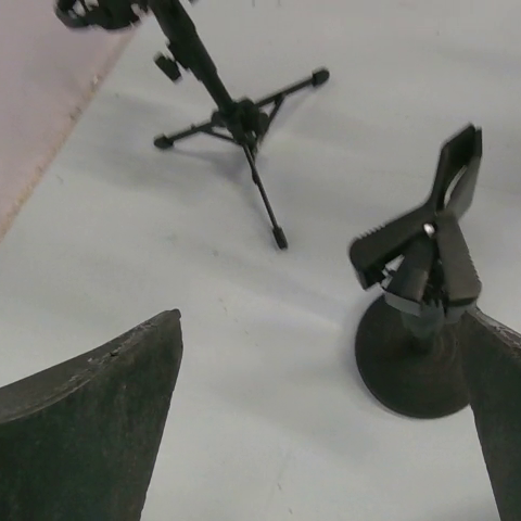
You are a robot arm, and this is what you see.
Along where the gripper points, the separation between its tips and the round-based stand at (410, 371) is 86mm.
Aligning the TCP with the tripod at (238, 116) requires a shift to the left.
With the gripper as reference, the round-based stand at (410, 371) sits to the right.
